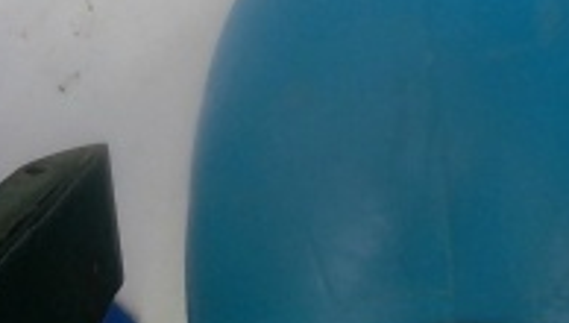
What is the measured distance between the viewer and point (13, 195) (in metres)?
0.086

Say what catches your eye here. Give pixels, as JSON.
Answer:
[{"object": "bottle", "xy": [447, 177]}]

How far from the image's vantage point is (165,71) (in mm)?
217

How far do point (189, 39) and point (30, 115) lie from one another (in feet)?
0.211

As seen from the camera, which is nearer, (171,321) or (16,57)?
(16,57)

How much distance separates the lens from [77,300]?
0.093 m

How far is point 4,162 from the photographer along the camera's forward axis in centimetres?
23.6

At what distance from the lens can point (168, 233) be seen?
0.777 feet

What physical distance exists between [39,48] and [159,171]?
58mm

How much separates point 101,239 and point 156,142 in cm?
12.8

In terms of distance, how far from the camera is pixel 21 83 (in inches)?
8.86

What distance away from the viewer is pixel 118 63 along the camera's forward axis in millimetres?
218

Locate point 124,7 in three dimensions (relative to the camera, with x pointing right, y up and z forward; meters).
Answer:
(-0.052, 0.051, 0.212)

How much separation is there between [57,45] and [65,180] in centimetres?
14.3

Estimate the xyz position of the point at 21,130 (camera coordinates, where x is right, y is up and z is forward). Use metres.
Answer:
(-0.092, 0.011, 0.231)

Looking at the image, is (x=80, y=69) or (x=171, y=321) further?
(x=171, y=321)

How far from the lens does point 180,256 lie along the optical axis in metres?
0.240
